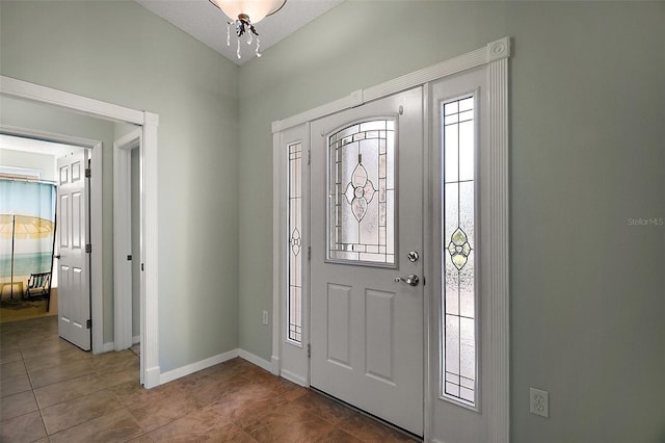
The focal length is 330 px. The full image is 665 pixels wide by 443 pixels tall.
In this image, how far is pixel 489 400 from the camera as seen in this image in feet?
5.75

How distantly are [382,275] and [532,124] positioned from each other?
3.95ft

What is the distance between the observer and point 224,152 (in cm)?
328

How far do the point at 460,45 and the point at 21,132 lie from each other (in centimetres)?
387

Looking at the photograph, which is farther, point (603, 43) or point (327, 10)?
point (327, 10)

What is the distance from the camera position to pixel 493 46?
175cm

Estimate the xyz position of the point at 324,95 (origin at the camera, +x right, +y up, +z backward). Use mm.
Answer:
(-61, 984, -2596)

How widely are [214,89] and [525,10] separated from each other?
2.61 meters

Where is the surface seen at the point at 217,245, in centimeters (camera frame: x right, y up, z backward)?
(-111, -24, -323)

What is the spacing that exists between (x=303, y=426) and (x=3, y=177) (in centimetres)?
563

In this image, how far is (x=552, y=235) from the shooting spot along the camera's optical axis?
160cm

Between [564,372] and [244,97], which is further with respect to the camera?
[244,97]

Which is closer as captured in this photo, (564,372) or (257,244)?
(564,372)

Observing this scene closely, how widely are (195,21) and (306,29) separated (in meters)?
0.94

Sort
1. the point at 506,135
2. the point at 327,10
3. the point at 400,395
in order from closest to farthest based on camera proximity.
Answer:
1. the point at 506,135
2. the point at 400,395
3. the point at 327,10

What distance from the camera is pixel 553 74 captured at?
160 cm

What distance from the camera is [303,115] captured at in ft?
8.91

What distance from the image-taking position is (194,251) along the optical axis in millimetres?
3066

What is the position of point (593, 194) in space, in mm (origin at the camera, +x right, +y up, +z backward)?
(1179, 120, -1503)

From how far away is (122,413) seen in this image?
7.67 feet

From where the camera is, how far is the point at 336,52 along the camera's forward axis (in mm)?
2523

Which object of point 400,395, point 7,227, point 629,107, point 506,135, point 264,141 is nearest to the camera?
point 629,107

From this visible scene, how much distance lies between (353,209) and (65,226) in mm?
3589
